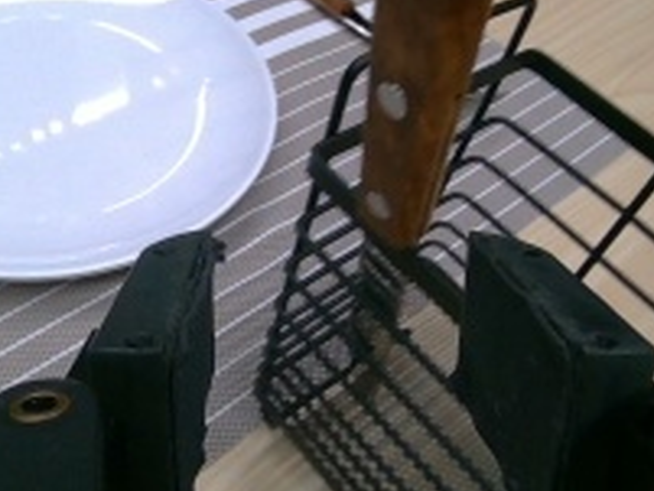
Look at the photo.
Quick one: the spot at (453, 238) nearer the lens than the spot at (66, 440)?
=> no
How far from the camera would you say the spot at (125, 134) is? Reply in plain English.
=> Around 0.310 metres.
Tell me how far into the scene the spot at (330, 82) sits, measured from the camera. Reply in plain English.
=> Its depth is about 0.364 metres.
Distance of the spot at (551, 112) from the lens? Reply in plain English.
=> Its depth is about 0.383 metres.
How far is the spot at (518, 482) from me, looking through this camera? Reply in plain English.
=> The depth is 0.087 metres.
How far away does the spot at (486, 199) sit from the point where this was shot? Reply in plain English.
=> Close to 0.338 metres.
